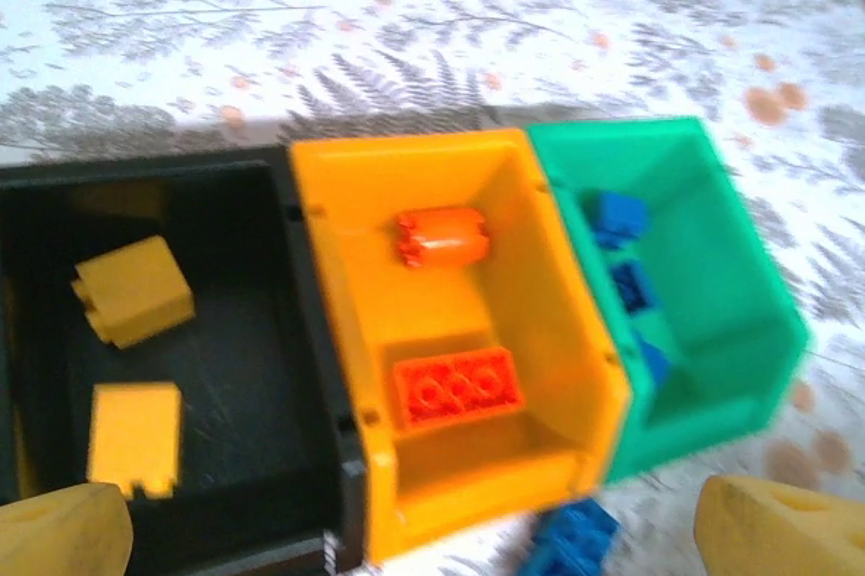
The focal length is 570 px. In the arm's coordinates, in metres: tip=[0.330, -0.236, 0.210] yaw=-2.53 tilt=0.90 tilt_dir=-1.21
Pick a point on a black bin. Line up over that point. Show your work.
Black bin: at (264, 512)
Where the gripper would land: (299, 530)
Offset right in the image: about -0.011 m
Offset up in the image: about 0.008 m
Image right, in the arm's axes = (cos(yaw), sin(yaw)) = (cos(-2.53), sin(-2.53)) = (-0.819, -0.574)
Image up, in the arm's axes = (-sin(yaw), cos(yaw)) = (0.574, -0.819)
Move = offset right * image right + offset up * image up = -0.011 * (-0.819, -0.574) + 0.008 * (0.574, -0.819) = (0.014, 0.000) m
New position = tip + move = (0.330, -0.236) + (0.014, 0.000) = (0.344, -0.236) m
Length of the move = sqrt(0.014^2 + 0.000^2) = 0.014 m
Already lined up (within 0.02 m)? 0.014 < 0.02, so yes
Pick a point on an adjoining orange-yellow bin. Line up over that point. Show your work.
Adjoining orange-yellow bin: at (521, 299)
Where the gripper would land: (299, 530)
Offset right in the image: about 0.108 m
Offset up in the image: about 0.111 m
Image right, in the arm's axes = (cos(yaw), sin(yaw)) = (cos(-2.53), sin(-2.53)) = (-0.819, -0.574)
Image up, in the arm's axes = (-sin(yaw), cos(yaw)) = (0.574, -0.819)
Move = offset right * image right + offset up * image up = 0.108 * (-0.819, -0.574) + 0.111 * (0.574, -0.819) = (-0.025, -0.153) m
New position = tip + move = (0.330, -0.236) + (-0.025, -0.153) = (0.305, -0.389) m
Length of the move = sqrt((-0.025)^2 + (-0.153)^2) = 0.155 m
Already lined up (within 0.02 m)? 0.155 >= 0.02, so no
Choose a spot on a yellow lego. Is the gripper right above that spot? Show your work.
Yellow lego: at (134, 289)
Where the gripper would land: (299, 530)
Offset right in the image: about -0.077 m
Offset up in the image: about 0.099 m
Image right, in the arm's axes = (cos(yaw), sin(yaw)) = (cos(-2.53), sin(-2.53)) = (-0.819, -0.574)
Image up, in the arm's axes = (-sin(yaw), cos(yaw)) = (0.574, -0.819)
Move = offset right * image right + offset up * image up = -0.077 * (-0.819, -0.574) + 0.099 * (0.574, -0.819) = (0.120, -0.037) m
New position = tip + move = (0.330, -0.236) + (0.120, -0.037) = (0.450, -0.273) m
Length of the move = sqrt(0.120^2 + (-0.037)^2) = 0.126 m
Lined up (within 0.02 m)? 0.126 >= 0.02, so no
